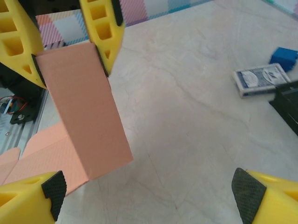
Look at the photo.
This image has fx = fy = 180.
The blue-and-white card pack @ (261, 79) — real length (millimetres)? Roughly is fine. Tell me briefly. 93 millimeters.
